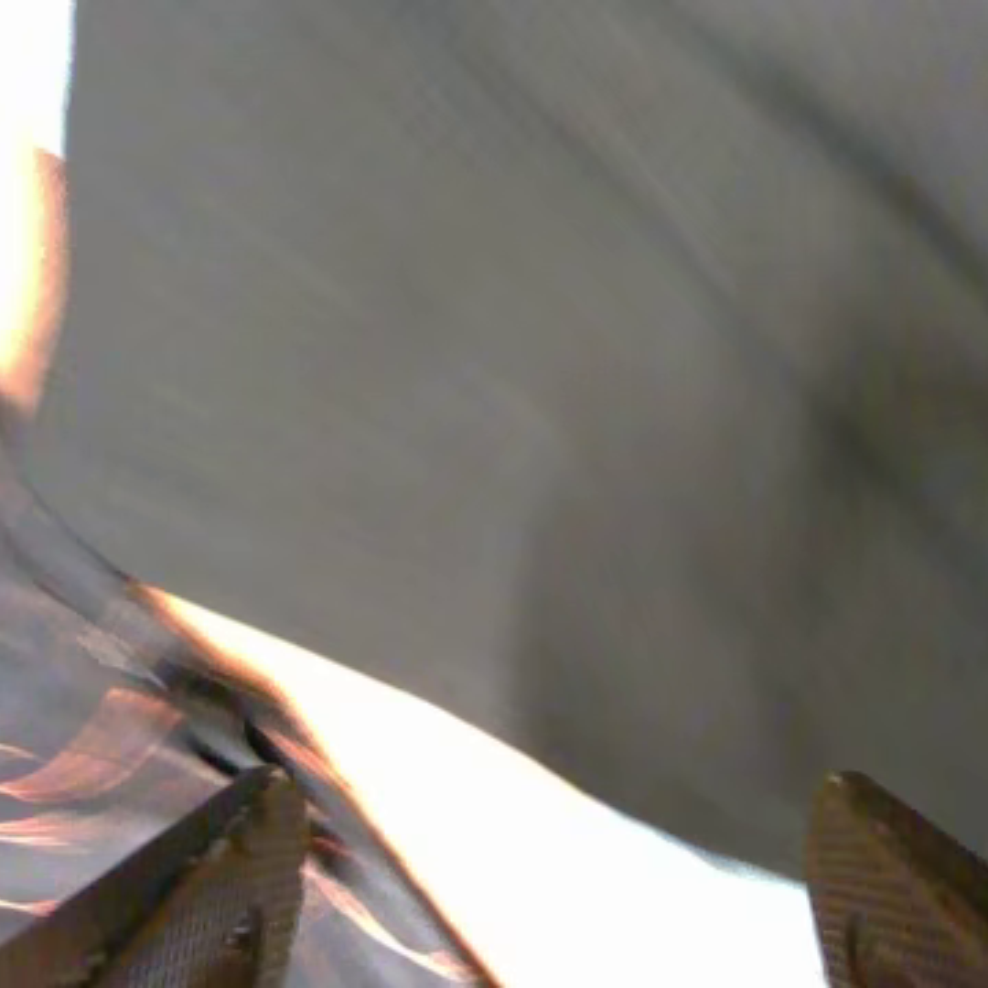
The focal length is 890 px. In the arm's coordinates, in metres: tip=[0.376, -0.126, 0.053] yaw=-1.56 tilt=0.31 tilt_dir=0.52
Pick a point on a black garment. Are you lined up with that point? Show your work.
Black garment: at (764, 380)
Where the gripper would land: (603, 648)
Error right in the image ≈ 0.023 m
Error up in the image ≈ 0.045 m
Image right, in the arm's axes = (cos(yaw), sin(yaw)) = (cos(-1.56), sin(-1.56)) = (0.011, -1.000)
Image up, in the arm's axes = (-sin(yaw), cos(yaw)) = (1.000, 0.011)
Move = error right · image right + error up · image up = 0.023 · (0.011, -1.000) + 0.045 · (1.000, 0.011) = (0.045, -0.023) m
Target = tip + move = (0.376, -0.126) + (0.045, -0.023) = (0.421, -0.149) m
Length of the move = √(0.045² + (-0.023)²) = 0.051 m
Lined up (within 0.02 m)? 0.051 ≥ 0.02, so no
